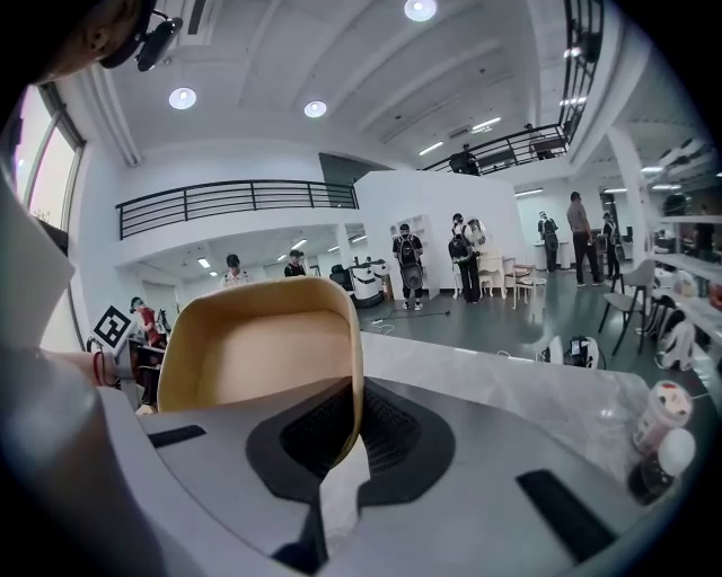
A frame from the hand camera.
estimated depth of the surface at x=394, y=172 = 3.83 metres.
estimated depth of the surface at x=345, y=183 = 5.04 metres.
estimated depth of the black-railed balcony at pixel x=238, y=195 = 3.10 metres.
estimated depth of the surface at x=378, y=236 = 4.73 metres.
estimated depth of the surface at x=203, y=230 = 2.56 metres.
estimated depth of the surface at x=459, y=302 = 2.97 metres.
